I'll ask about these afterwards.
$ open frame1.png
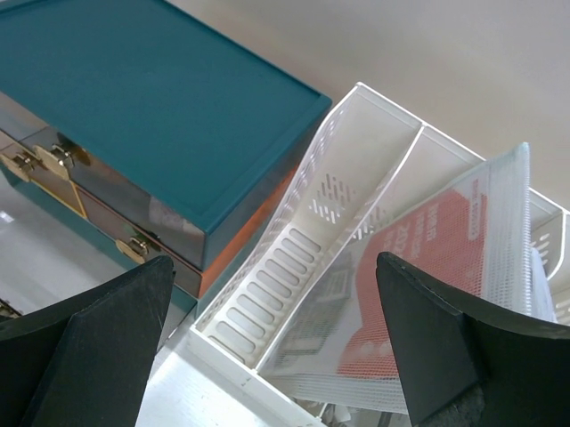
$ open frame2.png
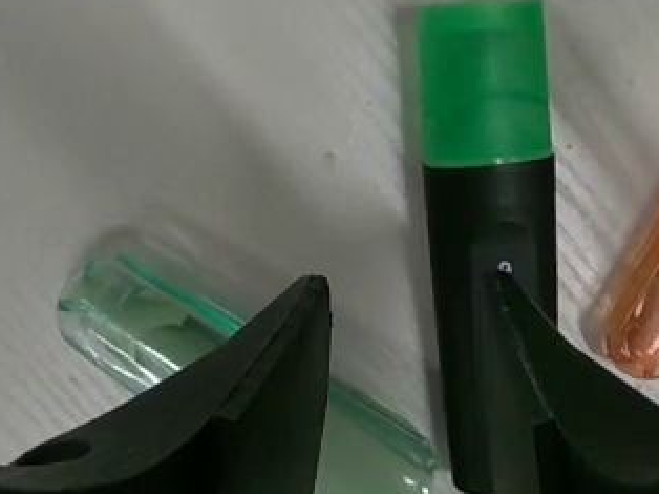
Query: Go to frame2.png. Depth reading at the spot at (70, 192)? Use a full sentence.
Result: The camera sees the spot at (70, 192) at a depth of 0.169 meters.
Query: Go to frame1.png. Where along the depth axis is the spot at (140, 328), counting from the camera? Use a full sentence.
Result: The spot at (140, 328) sits 0.115 meters from the camera.
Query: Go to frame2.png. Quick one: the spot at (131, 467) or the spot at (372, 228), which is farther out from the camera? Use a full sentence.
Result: Out of the spot at (372, 228) and the spot at (131, 467), the one further from the camera is the spot at (372, 228).
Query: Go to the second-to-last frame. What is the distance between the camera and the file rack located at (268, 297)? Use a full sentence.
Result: The depth at the file rack located at (268, 297) is 0.496 meters.
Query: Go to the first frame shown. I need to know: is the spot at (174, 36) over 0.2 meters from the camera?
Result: Yes
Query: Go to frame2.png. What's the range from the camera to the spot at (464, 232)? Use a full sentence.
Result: In camera coordinates, the spot at (464, 232) has a depth of 0.164 meters.
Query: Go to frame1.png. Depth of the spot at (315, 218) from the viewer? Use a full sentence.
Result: The camera's distance to the spot at (315, 218) comes out to 0.545 meters.
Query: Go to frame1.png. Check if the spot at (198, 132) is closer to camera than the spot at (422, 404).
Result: No
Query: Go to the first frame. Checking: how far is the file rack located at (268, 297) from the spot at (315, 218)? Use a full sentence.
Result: As the crow flies, the file rack located at (268, 297) to the spot at (315, 218) is 0.140 meters.
